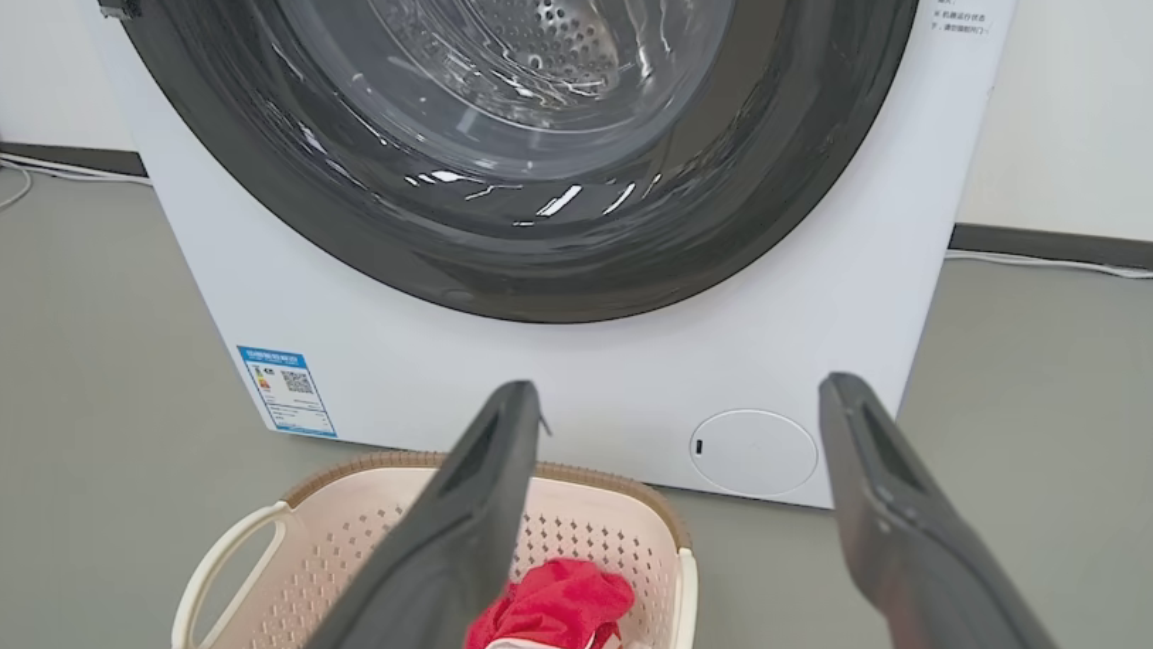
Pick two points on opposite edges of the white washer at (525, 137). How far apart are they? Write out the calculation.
Real size ≈ 58.5 cm
Endpoints: (135, 137), (975, 137)
Size in pixels = 975 - 135 = 840 px
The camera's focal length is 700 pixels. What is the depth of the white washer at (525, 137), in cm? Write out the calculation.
Depth = focal length × real size / size in pixels = 700 × 58.5 / 840 = 48.8 cm
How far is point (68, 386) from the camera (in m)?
0.800
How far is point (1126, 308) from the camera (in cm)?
84.5
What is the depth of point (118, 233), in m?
1.063
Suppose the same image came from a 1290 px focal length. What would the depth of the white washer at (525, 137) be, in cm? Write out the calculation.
Depth = focal length × real size / size in pixels = 1290 × 58.5 / 840 = 89.8 cm
